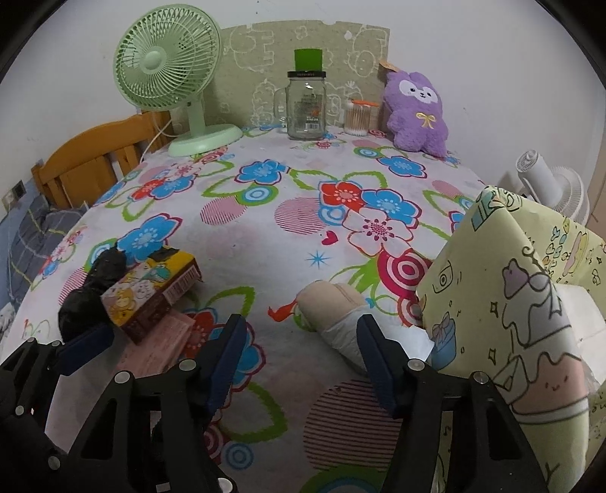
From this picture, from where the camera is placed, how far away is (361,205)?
0.241m

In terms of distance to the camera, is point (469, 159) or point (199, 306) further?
point (469, 159)

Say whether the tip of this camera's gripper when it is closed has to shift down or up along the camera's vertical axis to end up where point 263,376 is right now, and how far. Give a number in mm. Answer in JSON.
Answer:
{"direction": "down", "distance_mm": 31}

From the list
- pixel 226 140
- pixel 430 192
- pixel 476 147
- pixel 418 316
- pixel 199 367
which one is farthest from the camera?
pixel 476 147

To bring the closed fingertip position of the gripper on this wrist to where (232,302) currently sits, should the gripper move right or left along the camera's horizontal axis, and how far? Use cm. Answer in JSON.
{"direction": "left", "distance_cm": 5.0}

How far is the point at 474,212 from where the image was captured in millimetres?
84

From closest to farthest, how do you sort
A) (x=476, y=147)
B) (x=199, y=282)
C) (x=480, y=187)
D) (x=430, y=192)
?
(x=199, y=282)
(x=430, y=192)
(x=480, y=187)
(x=476, y=147)

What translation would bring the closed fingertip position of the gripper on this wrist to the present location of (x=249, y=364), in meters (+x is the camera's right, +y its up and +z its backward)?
(-0.032, -0.026, 0.002)

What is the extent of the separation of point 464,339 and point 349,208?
0.595 feet

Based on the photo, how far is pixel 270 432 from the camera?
99mm

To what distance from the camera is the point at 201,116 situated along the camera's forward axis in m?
0.397

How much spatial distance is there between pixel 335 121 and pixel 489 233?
535mm

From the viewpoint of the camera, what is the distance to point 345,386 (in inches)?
4.62

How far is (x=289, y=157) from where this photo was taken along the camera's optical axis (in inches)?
13.49

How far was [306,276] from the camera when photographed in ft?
0.574

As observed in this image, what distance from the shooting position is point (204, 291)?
0.166 metres

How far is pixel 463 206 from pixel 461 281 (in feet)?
0.744

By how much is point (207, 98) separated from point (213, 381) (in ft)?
2.073

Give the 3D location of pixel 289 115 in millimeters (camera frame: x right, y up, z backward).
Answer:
(-22, 269, -376)

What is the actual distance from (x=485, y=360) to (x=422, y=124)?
1.470 feet

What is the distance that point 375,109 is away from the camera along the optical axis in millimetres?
440

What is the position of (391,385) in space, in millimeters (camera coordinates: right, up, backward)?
(31, -43, -67)

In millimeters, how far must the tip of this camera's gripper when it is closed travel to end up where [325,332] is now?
14

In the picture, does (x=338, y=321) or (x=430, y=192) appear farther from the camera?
(x=430, y=192)

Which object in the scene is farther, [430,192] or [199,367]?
[430,192]

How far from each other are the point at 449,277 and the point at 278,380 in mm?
110

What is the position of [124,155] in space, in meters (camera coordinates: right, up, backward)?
(-0.558, 0.328, -0.523)
